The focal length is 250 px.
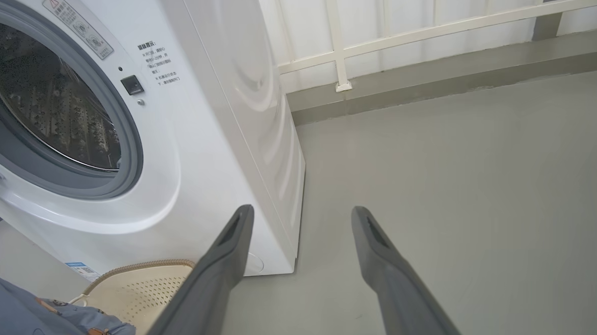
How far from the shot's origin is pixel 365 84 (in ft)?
3.586

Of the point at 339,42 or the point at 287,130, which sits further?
the point at 339,42

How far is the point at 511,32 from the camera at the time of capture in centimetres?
100.9

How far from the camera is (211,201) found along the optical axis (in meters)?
0.403

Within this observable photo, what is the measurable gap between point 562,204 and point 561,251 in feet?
0.410

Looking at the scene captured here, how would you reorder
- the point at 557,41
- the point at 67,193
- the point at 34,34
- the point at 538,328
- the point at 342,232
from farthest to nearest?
1. the point at 557,41
2. the point at 342,232
3. the point at 67,193
4. the point at 538,328
5. the point at 34,34

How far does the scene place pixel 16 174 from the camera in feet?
1.368

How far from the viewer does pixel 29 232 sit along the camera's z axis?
0.502 metres

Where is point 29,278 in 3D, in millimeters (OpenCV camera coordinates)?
(-910, 377, 767)

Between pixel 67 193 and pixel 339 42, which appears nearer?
pixel 67 193

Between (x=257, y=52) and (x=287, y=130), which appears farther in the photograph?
(x=287, y=130)

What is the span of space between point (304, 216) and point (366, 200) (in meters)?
0.170

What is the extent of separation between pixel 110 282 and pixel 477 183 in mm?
877

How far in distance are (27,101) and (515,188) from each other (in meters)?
1.057

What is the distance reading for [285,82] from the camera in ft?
3.805

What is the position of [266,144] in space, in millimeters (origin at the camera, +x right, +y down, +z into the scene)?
(-61, -43, 477)

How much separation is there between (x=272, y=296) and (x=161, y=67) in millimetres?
467

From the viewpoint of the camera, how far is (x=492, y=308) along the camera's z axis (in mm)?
398

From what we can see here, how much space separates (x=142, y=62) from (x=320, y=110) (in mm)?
824

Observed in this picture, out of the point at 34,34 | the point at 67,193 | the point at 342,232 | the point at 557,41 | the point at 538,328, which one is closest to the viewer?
the point at 34,34

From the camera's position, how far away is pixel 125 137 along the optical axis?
35.3cm

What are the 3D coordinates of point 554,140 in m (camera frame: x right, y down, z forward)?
(0.686, -0.074, 0.648)

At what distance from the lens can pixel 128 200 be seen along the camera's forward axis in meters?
0.442
